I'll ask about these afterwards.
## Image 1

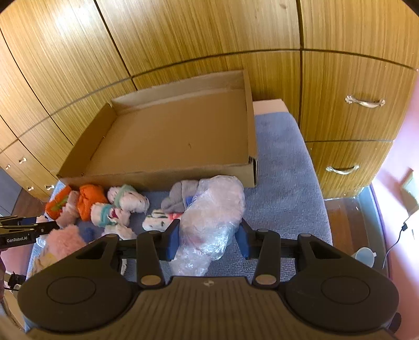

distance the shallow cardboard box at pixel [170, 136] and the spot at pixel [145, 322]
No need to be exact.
12 inches.
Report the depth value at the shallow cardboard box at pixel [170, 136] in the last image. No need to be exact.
12 inches.
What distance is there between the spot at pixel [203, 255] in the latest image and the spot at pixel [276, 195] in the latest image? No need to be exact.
5 inches.
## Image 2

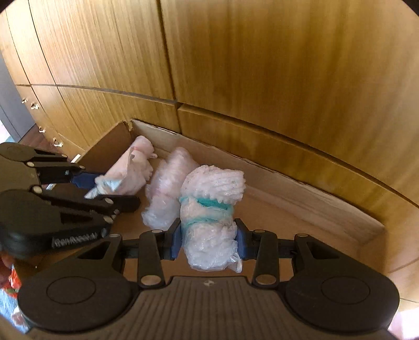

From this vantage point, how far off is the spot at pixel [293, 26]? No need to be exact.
3 inches.
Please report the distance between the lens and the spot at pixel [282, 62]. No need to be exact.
4 inches.
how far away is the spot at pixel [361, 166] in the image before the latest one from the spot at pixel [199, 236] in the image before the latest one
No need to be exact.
24 inches.
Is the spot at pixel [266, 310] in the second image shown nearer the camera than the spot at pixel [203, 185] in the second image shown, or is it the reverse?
The spot at pixel [266, 310] in the second image shown.
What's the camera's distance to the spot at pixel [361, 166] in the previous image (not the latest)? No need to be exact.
19 inches.
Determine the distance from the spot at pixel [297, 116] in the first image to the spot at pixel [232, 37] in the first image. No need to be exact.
9 inches.
